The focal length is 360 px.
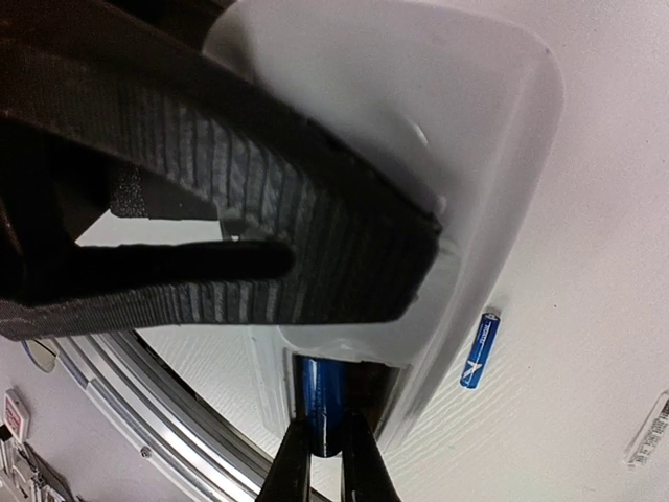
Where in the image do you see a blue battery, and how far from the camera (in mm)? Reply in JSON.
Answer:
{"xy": [322, 402], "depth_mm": 81}

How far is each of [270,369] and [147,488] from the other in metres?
0.254

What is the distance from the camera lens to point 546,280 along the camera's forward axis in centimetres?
16.3

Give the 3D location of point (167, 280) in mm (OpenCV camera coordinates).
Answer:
(-21, 4, 45)

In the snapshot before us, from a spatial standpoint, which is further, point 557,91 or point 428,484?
point 428,484

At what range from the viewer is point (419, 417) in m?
0.199

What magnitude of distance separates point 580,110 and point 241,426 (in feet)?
0.973

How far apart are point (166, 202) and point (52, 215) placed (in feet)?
0.099

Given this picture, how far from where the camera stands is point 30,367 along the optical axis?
33.0 centimetres

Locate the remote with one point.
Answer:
[439,116]

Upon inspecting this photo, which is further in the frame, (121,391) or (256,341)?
(121,391)

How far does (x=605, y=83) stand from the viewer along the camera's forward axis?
13.3cm

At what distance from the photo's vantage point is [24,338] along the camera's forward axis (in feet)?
0.168

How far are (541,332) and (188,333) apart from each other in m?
0.226

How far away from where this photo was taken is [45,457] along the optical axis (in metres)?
0.397

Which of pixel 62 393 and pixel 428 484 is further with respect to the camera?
pixel 62 393

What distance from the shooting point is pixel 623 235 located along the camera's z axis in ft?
0.477

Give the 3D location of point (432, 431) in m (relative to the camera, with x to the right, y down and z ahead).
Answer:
(0.066, 0.112, 0.199)

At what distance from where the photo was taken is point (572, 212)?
0.502 feet
